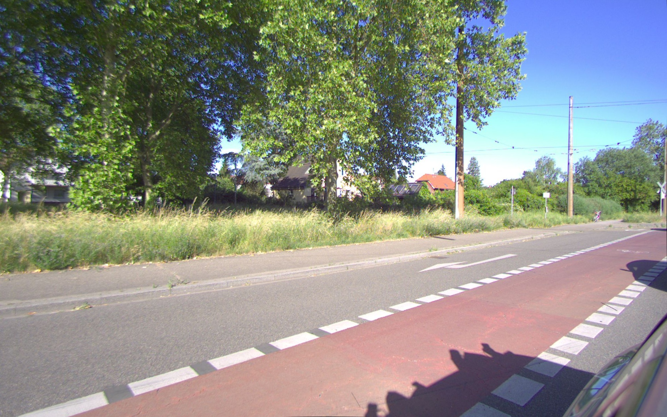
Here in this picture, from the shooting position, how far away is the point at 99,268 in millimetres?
7031

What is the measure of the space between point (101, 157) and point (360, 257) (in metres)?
9.71

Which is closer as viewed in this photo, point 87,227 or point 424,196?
point 87,227

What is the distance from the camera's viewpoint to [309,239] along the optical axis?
11.0 meters

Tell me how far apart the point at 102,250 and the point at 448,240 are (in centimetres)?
1105

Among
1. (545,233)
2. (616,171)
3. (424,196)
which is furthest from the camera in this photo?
(616,171)

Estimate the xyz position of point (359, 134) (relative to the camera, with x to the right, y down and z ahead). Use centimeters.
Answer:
(102, -226, 1154)

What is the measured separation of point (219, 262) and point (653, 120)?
8235 cm

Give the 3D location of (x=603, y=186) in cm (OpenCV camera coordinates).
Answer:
(3942, -247, 4961)

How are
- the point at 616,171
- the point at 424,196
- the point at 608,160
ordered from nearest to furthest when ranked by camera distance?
the point at 424,196 < the point at 616,171 < the point at 608,160

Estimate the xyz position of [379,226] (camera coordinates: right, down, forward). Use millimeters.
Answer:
(1986, 828, 13523)

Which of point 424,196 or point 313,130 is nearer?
point 313,130

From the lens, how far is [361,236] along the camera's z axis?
1221 centimetres

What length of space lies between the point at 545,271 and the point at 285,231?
658 centimetres

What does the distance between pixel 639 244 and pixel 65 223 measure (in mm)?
19099

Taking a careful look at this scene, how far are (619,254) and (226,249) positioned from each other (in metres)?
11.7

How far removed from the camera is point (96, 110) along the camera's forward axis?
39.1 ft

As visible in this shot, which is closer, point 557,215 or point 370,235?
point 370,235

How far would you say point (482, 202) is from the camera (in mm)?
28890

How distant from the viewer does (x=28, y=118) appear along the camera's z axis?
21.8 m

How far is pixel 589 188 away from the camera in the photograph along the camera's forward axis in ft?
164

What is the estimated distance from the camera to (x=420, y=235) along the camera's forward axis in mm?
14133

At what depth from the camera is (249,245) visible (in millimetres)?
9492
